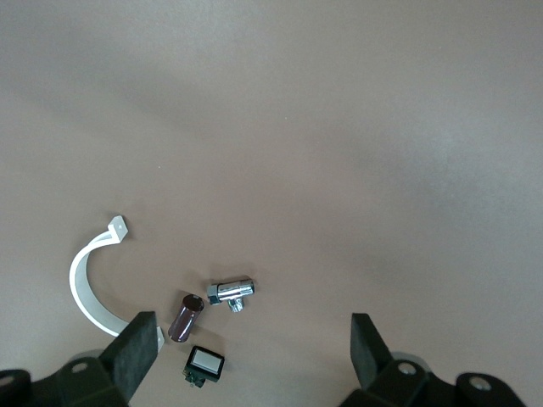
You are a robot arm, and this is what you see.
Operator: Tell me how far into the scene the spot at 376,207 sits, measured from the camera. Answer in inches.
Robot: Roughly 15.0 inches.
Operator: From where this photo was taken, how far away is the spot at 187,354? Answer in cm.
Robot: Roughly 48.3 centimeters.
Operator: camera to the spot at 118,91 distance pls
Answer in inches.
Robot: Roughly 13.7 inches.
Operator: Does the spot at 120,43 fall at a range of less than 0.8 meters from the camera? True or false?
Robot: True.
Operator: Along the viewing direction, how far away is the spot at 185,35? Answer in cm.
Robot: Roughly 32.6 centimeters.
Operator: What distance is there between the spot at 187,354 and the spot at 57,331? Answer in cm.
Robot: Roughly 19.6 centimeters.
